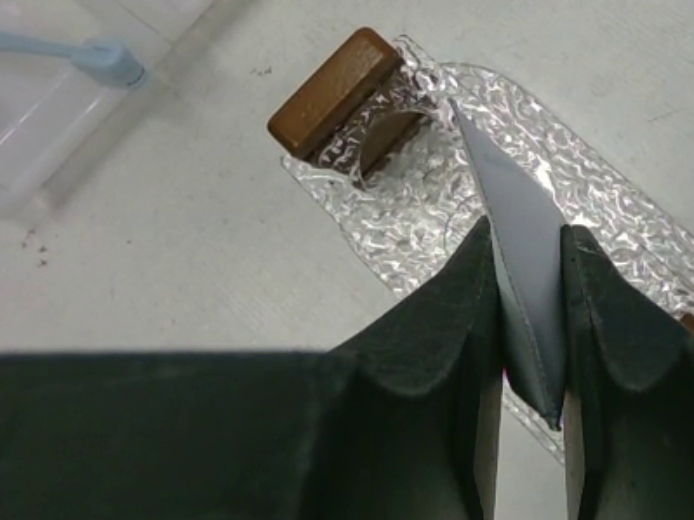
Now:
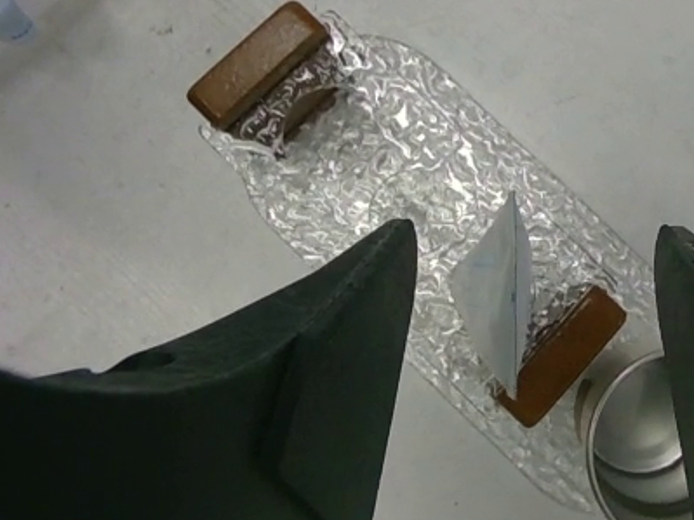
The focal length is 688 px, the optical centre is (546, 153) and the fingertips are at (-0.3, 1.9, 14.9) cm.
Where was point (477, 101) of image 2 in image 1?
[565, 124]
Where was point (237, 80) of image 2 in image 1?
[312, 108]
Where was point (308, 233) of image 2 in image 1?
[385, 262]
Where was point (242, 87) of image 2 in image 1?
[317, 115]
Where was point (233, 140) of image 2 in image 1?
[312, 168]
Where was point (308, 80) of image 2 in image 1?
[382, 105]
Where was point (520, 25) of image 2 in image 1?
[608, 41]
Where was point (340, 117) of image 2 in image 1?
[424, 144]
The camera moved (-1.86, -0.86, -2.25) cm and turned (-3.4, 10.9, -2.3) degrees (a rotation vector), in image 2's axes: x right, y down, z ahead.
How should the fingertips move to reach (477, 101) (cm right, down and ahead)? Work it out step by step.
Same point in image 1: (565, 124)
Lens distortion: small
Without the rotation = (565, 124) rotated by (3.4, -10.9, 2.3) degrees = (435, 80)
Disparity in x = 435 - 477 = -42 px
Pixels from centre = 435 - 546 = -111 px
Depth = (focal length · move right - pixels from centre · move ahead) / disparity = (688 · (-1.86) - (-111) · (-2.25)) / (-42) = (-1279.68 - 249.75) / (-42) = -1529.43 / (-42) = 36.4 cm
Right of the camera = (x - centre x) · depth / focal length = (477 - 546) · 36.4 / 688 = -3.7 cm
Down from the camera = (y - centre y) · depth / focal length = (101 - 153) · 36.4 / 688 = -2.8 cm
From the fingertips = (right, down, depth) - fingertips = (-3.7, -2.8, 36.4) - (-0.3, 1.9, 14.9) = (-3.4, -4.7, 21.5) cm
If I closed now, would that point be between the fingertips? no
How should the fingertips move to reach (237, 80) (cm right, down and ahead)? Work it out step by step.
Same point in image 1: (312, 108)
Lens distortion: small
Without the rotation = (312, 108) rotated by (3.4, -10.9, 2.3) degrees = (155, 48)
Disparity in x = 155 - 237 = -82 px
Pixels from centre = 155 - 546 = -391 px
Depth = (focal length · move right - pixels from centre · move ahead) / disparity = (688 · (-1.86) - (-391) · (-2.25)) / (-82) = (-1279.68 - 879.75) / (-82) = -2159.43 / (-82) = 26.3 cm
Right of the camera = (x - centre x) · depth / focal length = (237 - 546) · 26.3 / 688 = -11.8 cm
Down from the camera = (y - centre y) · depth / focal length = (80 - 153) · 26.3 / 688 = -2.8 cm
From the fingertips = (right, down, depth) - fingertips = (-11.8, -2.8, 26.3) - (-0.3, 1.9, 14.9) = (-11.5, -4.7, 11.4) cm
If I closed now, would that point be between the fingertips? no
